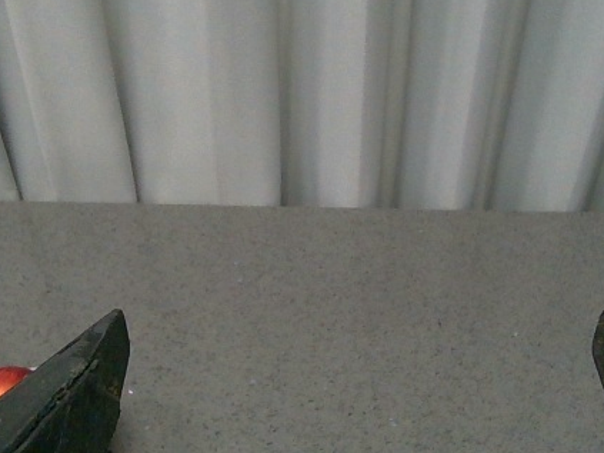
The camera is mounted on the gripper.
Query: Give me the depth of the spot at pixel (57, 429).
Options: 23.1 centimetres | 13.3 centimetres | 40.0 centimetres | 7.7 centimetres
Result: 7.7 centimetres
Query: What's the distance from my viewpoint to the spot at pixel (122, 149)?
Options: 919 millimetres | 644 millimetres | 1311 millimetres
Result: 644 millimetres
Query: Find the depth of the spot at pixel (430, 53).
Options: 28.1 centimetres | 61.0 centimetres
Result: 61.0 centimetres
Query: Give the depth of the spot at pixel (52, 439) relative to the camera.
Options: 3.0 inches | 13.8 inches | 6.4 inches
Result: 3.0 inches
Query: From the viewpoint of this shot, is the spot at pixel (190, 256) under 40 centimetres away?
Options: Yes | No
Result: No
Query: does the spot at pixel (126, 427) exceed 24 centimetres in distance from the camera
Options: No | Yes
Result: Yes
